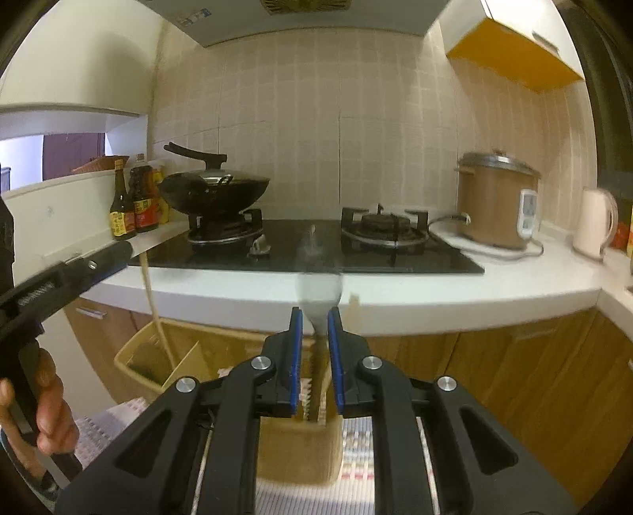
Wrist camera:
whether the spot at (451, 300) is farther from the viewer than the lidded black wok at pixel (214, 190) Nope.
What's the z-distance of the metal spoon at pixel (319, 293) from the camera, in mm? About 135 mm.
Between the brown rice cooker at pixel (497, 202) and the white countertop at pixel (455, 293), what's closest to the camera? The white countertop.
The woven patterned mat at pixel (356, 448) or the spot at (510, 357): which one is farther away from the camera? The spot at (510, 357).
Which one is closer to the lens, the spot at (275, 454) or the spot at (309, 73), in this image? The spot at (275, 454).
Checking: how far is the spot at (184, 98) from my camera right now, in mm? About 730 mm.
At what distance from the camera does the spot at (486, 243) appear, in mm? About 525 mm.
